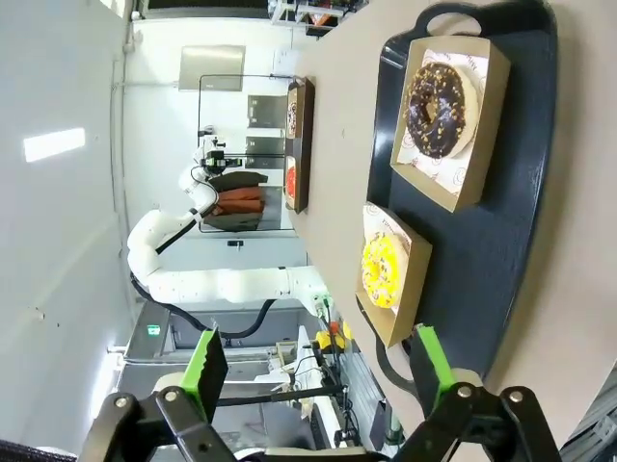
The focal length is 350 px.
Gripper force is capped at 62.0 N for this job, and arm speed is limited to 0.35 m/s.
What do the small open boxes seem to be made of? They seem to be made of cardboard.
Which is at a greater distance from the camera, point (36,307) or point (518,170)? Point (36,307)
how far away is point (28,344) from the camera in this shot 182.8 centimeters
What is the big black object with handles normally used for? Carrying and serving food
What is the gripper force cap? The gripper force is capped at 62.0 N.
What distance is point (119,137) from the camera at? 367.7 centimeters
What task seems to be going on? Handling boxed donuts on a tray
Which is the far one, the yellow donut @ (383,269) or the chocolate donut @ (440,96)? The yellow donut
